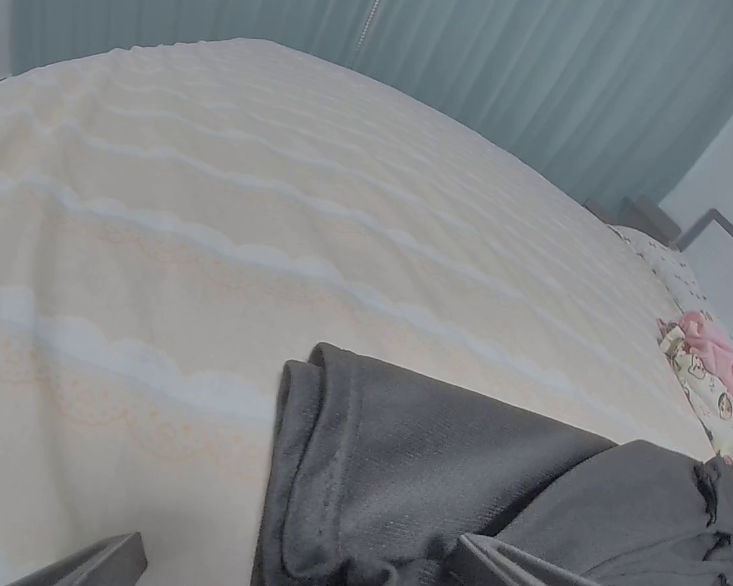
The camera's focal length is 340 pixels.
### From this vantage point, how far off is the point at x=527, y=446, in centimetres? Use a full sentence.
From the viewpoint of this photo, the point at x=527, y=446 is 14.7 cm away.

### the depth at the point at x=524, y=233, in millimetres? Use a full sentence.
The point at x=524, y=233 appears at a camera distance of 439 mm.

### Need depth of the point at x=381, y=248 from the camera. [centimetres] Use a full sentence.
The estimated depth of the point at x=381, y=248 from the camera is 22.3 cm.

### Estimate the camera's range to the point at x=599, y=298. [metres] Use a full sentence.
The distance between the lens and the point at x=599, y=298 is 0.441 m.

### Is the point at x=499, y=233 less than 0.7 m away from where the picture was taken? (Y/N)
Y

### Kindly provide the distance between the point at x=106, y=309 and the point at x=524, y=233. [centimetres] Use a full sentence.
A string stretched from the point at x=106, y=309 to the point at x=524, y=233 would measure 45.5 cm.

